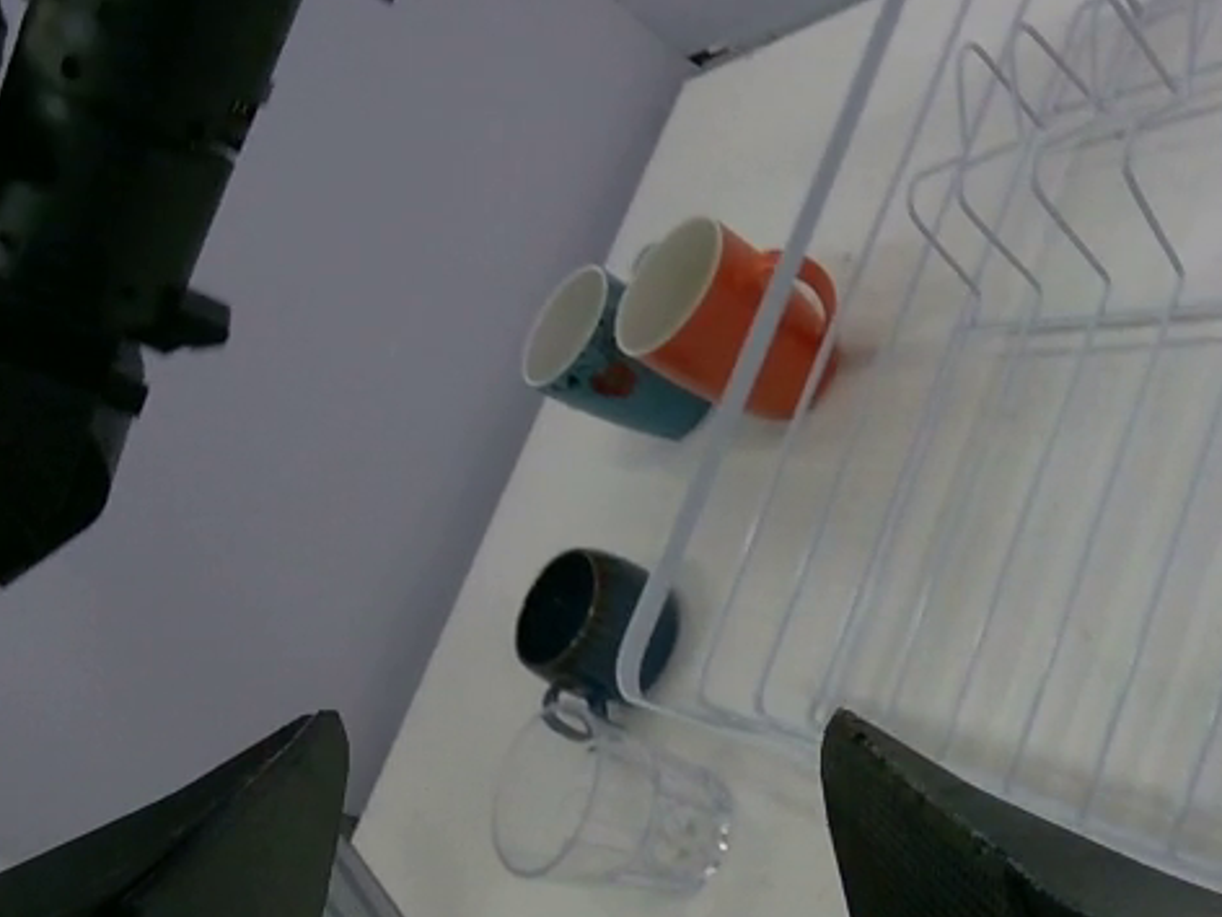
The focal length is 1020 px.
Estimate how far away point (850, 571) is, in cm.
48.9
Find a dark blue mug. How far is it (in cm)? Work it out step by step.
Position in the image: (576, 366)
Edge pixels: (546, 304), (677, 436)
Size in the image = √((677 − 546)² + (436 − 304)²) = 186 px
Physical size ≈ 11.7 cm
Distance from the camera = focal length × physical size ÷ size in the image = 1020 × 11.7 ÷ 186 = 64.2 cm
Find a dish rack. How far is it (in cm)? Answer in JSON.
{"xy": [1075, 537], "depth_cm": 39.7}
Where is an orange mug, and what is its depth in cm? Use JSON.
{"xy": [702, 278], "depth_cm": 54.2}
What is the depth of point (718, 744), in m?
0.521
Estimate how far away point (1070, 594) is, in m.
0.384
